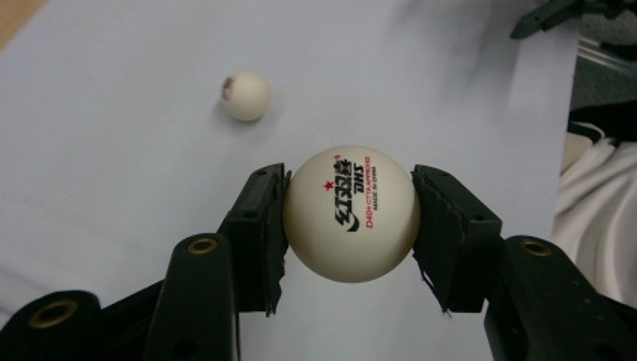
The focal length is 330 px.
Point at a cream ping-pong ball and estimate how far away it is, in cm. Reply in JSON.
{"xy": [350, 203], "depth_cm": 7.3}
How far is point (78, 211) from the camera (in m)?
0.247
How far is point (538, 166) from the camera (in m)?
0.284
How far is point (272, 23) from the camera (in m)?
0.318
